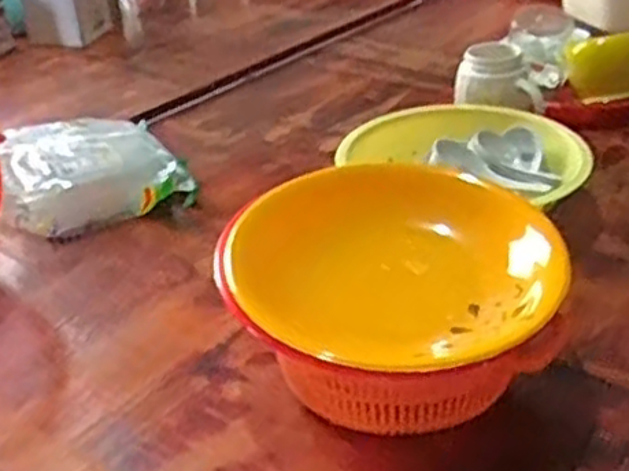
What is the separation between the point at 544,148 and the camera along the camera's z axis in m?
0.893

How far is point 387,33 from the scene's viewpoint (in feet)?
5.295

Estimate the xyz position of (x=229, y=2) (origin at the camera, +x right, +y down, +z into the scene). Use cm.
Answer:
(-17.0, -46.8, 172.3)

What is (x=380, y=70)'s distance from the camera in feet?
4.168

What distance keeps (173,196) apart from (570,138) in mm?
425

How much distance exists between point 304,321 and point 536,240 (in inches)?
7.17

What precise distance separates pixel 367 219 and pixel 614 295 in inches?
10.34

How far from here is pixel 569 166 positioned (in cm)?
85.4

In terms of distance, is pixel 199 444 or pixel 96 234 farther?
pixel 96 234

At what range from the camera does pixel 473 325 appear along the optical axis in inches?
23.87

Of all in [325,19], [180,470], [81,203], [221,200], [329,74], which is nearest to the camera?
[180,470]

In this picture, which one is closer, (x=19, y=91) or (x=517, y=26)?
(x=517, y=26)

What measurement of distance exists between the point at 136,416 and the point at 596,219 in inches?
18.62

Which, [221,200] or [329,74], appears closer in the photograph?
[221,200]

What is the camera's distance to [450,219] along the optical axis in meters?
0.672

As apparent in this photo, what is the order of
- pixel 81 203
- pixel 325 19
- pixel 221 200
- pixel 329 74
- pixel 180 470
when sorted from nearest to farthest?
1. pixel 180 470
2. pixel 81 203
3. pixel 221 200
4. pixel 329 74
5. pixel 325 19

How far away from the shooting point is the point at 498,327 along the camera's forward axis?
1.942 ft

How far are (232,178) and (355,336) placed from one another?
18.73 inches

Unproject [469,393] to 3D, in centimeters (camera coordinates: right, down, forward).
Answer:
(10.9, 11.1, 60.3)

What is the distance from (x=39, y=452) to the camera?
24.91 inches

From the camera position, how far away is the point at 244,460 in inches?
24.39

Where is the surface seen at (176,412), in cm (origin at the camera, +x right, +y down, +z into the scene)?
(-10.7, 13.7, 66.5)

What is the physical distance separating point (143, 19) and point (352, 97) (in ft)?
2.241
